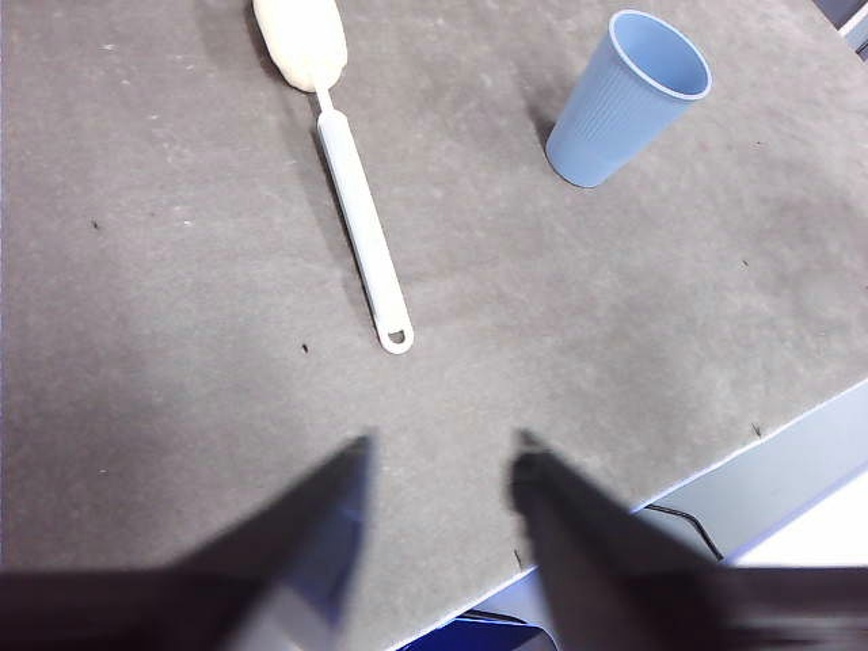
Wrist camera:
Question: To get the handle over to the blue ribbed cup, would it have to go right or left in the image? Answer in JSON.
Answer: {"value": "right"}

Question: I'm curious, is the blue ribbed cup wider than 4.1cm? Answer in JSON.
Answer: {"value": true}

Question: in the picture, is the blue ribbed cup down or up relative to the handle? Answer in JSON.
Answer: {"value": "up"}

